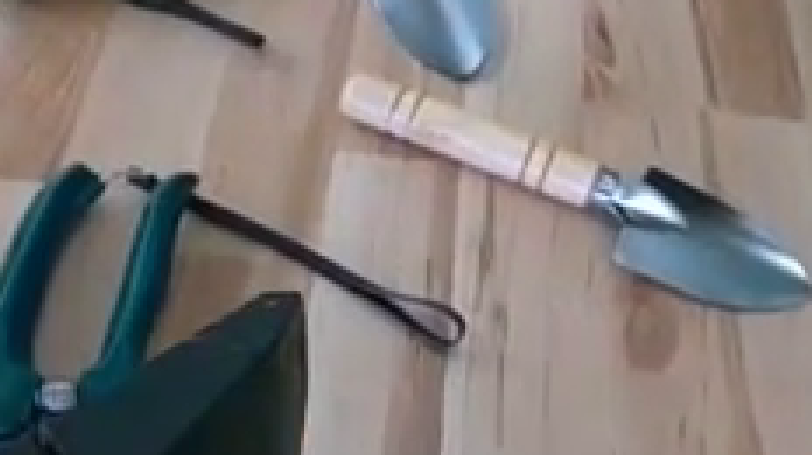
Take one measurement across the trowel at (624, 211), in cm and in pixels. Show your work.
True size ≈ 17.7 cm
Edge pixels: (345, 87), (809, 293)
Size in the image = √((809 − 345)² + (293 − 87)²) = 508 px
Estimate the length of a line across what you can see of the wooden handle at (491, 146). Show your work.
True size ≈ 9.4 cm
Edge pixels: (343, 91), (592, 185)
Size in the image = √((592 − 343)² + (185 − 91)²) = 266 px
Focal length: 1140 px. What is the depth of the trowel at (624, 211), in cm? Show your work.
Depth = focal length × true size ÷ size in the image = 1140 × 17.7 ÷ 508 = 39.7 cm
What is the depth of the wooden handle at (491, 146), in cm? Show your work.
Depth = focal length × true size ÷ size in the image = 1140 × 9.4 ÷ 266 = 40.3 cm
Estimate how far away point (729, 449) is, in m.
0.35
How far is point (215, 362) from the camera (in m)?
0.09
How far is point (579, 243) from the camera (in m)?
0.39
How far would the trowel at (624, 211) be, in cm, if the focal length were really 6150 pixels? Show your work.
Depth = focal length × true size ÷ size in the image = 6150 × 17.7 ÷ 508 = 214.3 cm
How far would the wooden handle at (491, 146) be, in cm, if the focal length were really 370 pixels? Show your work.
Depth = focal length × true size ÷ size in the image = 370 × 9.4 ÷ 266 = 13.1 cm
